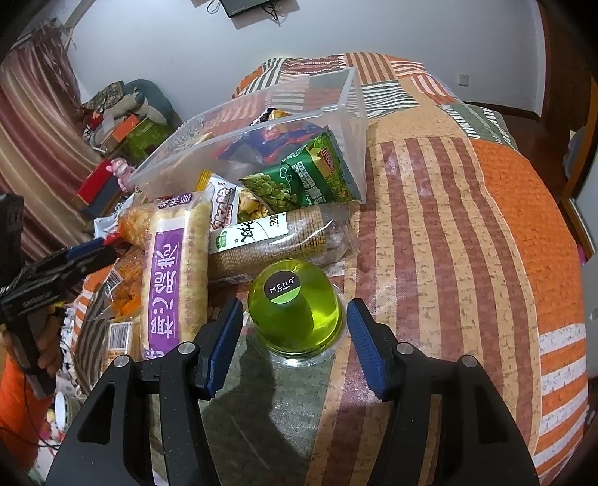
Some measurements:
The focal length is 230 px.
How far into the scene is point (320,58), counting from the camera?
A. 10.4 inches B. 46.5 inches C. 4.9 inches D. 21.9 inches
D.
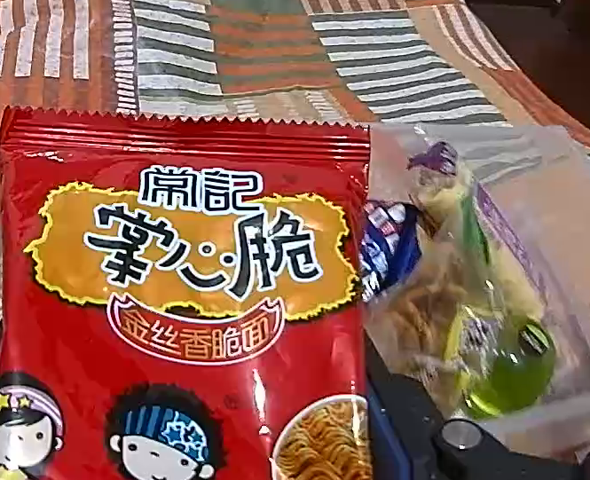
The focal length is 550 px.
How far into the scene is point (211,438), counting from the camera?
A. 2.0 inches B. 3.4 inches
B.
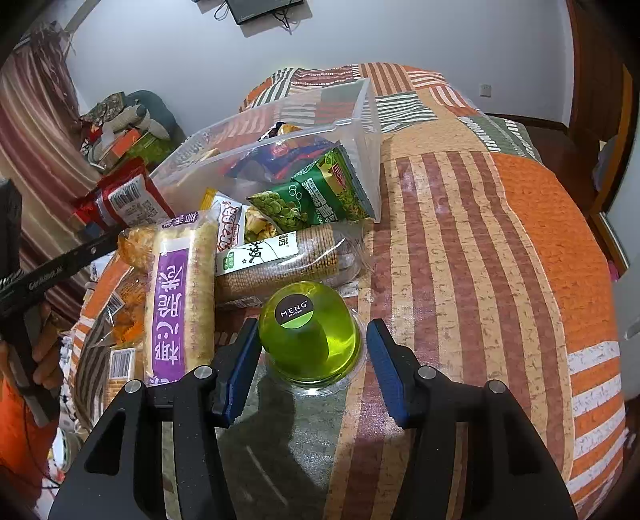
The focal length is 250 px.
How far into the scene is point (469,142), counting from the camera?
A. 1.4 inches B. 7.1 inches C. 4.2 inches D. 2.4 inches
B.
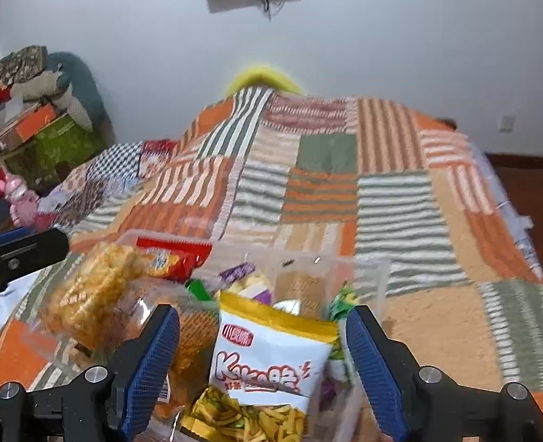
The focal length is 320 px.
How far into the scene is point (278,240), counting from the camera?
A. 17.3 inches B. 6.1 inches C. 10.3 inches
A.
